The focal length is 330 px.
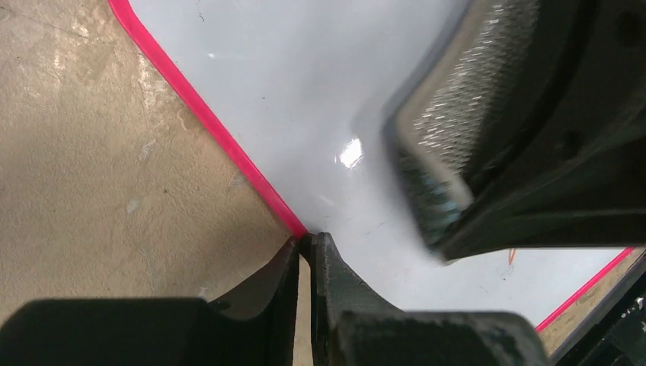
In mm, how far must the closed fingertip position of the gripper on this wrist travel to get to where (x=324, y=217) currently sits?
12

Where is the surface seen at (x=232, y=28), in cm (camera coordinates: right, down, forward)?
(-3.4, -5.6, 11.6)

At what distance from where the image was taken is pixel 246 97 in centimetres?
12.4

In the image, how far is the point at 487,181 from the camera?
5.10 inches

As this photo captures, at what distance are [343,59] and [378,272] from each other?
0.104 meters

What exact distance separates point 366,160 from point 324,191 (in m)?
0.023

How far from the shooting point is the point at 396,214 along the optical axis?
0.527ft

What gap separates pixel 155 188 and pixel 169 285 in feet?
0.140

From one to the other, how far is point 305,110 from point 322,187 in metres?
0.034

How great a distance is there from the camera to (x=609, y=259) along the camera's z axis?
0.229m

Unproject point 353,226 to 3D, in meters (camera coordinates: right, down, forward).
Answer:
(0.012, 0.019, 0.155)

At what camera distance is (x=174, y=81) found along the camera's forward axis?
11.5 centimetres

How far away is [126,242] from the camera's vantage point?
0.416ft

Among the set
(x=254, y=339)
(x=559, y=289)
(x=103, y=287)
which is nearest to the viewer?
(x=254, y=339)

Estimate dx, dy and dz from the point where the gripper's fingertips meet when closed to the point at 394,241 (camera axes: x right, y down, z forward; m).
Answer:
(0.042, 0.004, 0.017)

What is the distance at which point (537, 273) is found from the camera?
20.7 cm

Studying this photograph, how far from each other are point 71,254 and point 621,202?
0.653ft

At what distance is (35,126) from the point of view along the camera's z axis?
108 millimetres

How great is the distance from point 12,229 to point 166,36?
8.7 cm

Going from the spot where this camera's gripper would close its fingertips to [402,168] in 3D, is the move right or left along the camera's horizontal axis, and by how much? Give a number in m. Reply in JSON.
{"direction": "right", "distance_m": 0.042}

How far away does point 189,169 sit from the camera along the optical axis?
0.127 metres

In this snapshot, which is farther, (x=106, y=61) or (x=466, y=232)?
(x=466, y=232)

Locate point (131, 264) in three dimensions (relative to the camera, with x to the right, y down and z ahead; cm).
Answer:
(-7.9, 3.1, 13.0)

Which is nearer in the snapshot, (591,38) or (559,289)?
(591,38)

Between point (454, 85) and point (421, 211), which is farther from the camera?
point (421, 211)

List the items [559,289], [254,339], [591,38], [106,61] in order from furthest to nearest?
[559,289] > [106,61] > [591,38] > [254,339]

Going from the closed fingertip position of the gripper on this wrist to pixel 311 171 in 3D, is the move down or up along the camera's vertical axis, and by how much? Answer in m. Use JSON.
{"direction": "up", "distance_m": 0.031}
